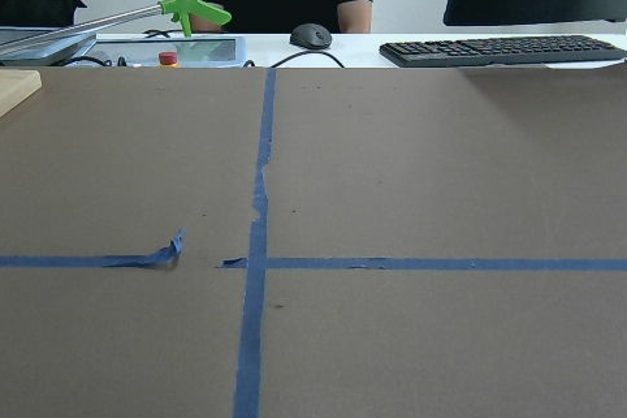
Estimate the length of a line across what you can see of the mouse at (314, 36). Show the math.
True span ~ 8.5 cm
Endpoints: (290, 36), (331, 36)
Apparent span = 331 - 290 = 41 px
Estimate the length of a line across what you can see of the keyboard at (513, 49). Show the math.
True span ~ 44.4 cm
Endpoints: (383, 55), (614, 46)
Apparent span = sqrt((614 - 383)**2 + (55 - 46)**2) = 231 px
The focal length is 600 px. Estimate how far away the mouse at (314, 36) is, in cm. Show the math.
Depth = focal length * true span / apparent span = 600 * 8.5 / 41 = 124.4 cm
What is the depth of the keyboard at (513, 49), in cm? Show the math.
Depth = focal length * true span / apparent span = 600 * 44.4 / 231 = 115.3 cm
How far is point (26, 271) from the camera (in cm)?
31.1
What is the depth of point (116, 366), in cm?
24.9
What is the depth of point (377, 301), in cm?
28.9
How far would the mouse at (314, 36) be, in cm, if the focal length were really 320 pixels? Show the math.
Depth = focal length * true span / apparent span = 320 * 8.5 / 41 = 66.3 cm
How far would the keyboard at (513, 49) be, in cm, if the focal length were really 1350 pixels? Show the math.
Depth = focal length * true span / apparent span = 1350 * 44.4 / 231 = 259.5 cm
